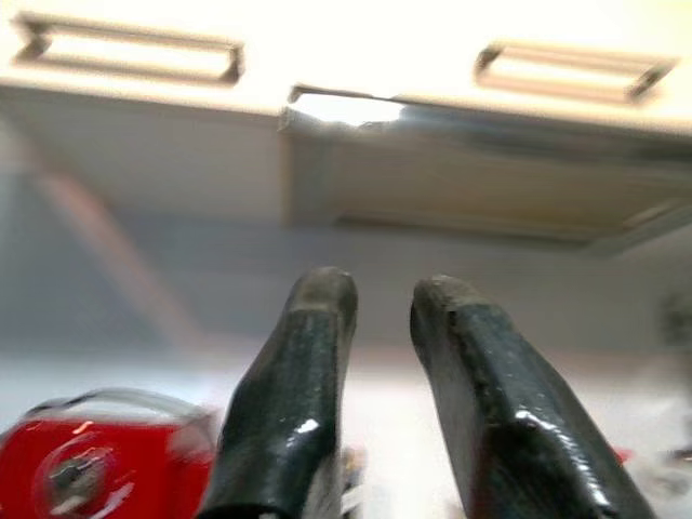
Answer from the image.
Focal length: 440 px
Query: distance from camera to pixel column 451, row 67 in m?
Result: ~0.457 meters
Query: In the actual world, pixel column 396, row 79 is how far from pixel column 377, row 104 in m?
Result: ~0.033 meters
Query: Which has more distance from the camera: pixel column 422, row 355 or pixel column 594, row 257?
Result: pixel column 594, row 257
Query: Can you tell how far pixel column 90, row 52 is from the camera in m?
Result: ~0.430 meters
